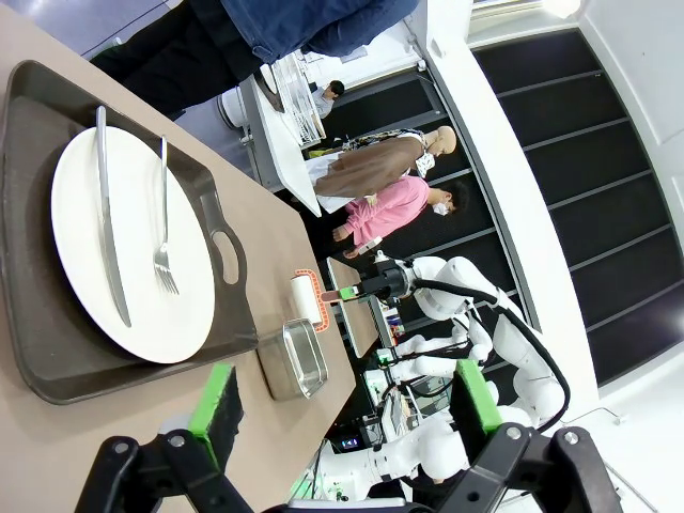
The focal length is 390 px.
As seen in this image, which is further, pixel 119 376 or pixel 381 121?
pixel 381 121

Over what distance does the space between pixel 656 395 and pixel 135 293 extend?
16.387 ft

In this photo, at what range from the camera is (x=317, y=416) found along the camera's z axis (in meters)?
0.749

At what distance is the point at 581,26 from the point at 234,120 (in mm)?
5246

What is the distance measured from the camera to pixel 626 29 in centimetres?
332.0

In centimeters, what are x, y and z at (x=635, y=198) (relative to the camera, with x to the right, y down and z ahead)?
(391.8, -85.3, 408.3)

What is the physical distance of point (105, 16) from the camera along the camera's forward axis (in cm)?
150.5

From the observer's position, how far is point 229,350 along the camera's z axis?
480mm

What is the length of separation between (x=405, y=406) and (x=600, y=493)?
302.0 cm

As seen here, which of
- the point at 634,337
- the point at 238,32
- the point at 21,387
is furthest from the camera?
the point at 634,337

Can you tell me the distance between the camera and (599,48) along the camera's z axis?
4.170m

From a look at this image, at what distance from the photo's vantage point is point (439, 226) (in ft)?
15.928

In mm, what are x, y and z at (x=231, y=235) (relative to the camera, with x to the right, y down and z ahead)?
(-168, -41, 578)

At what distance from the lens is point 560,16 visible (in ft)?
14.424

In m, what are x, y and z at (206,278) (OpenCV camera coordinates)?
(-0.169, 0.020, 0.469)

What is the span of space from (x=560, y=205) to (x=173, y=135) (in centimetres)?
484.1

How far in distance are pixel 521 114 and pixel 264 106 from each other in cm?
433.8

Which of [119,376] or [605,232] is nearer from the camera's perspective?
[119,376]

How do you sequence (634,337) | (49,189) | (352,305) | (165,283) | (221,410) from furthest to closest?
(634,337) > (352,305) > (165,283) > (49,189) > (221,410)

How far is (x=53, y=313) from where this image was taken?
24.2cm

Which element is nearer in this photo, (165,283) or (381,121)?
(165,283)

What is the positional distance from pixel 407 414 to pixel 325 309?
2.367 meters

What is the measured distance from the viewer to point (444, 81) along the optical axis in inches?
186.93
